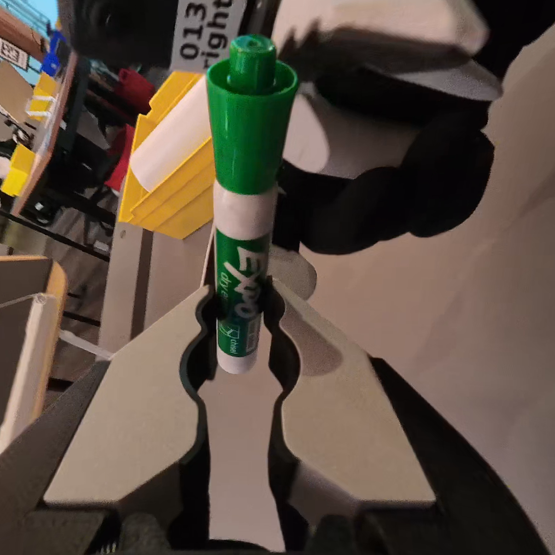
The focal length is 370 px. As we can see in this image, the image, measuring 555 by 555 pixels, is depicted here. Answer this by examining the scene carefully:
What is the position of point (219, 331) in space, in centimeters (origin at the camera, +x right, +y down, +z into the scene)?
(-2.3, 2.1, 13.7)

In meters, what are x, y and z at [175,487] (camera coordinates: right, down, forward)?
(-0.019, 0.039, 0.063)

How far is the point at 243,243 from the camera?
0.103 m

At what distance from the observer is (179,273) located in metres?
0.571

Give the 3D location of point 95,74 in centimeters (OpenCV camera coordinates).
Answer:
(-158.9, -171.7, 330.2)

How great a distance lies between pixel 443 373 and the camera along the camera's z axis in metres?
0.263

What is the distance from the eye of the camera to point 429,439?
0.073 meters

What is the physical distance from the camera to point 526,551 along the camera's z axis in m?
0.055

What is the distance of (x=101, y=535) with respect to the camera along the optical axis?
0.169 ft

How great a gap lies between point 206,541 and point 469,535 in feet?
1.053

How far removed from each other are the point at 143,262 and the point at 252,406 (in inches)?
16.53

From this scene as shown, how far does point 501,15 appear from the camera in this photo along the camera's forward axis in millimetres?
188

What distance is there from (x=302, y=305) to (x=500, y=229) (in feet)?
0.717

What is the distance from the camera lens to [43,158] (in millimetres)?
2073

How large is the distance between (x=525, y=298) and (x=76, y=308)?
3.437 meters

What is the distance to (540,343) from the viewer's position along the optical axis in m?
0.235
